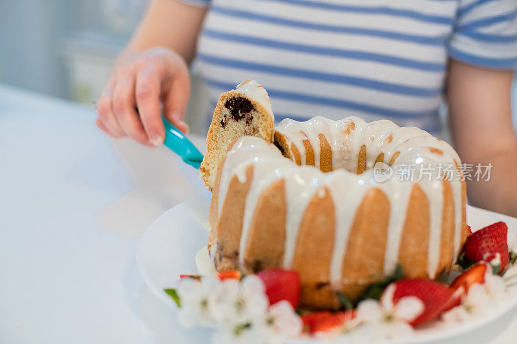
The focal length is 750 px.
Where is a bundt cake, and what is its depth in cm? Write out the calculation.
Pixel: (338, 204)
Edge pixels: (210, 206), (464, 204)
Size in pixels = √((464 - 210)² + (206 - 204)²) = 254 px
True size ≈ 19.5 cm
Distance = focal length × true size / size in pixels = 750 × 19.5 / 254 = 57.6 cm
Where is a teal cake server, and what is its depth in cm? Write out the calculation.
Pixel: (181, 145)
Edge pixels: (161, 117), (200, 165)
Size in pixels = √((200 - 161)² + (165 - 117)²) = 62 px
True size ≈ 6.4 cm
Distance = focal length × true size / size in pixels = 750 × 6.4 / 62 = 77.4 cm
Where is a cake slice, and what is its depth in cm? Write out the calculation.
Pixel: (236, 123)
Edge pixels: (200, 175), (262, 87)
Size in pixels = √((262 - 200)² + (175 - 87)²) = 108 px
True size ≈ 9.1 cm
Distance = focal length × true size / size in pixels = 750 × 9.1 / 108 = 63.2 cm
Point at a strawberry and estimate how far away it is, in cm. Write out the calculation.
Pixel: (424, 294)
Edge pixels: (394, 283), (444, 304)
Size in pixels = √((444 - 394)² + (304 - 283)²) = 54 px
True size ≈ 4.0 cm
Distance = focal length × true size / size in pixels = 750 × 4.0 / 54 = 55.6 cm
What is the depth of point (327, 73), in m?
1.027
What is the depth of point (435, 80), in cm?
101.8
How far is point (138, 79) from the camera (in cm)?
85.2
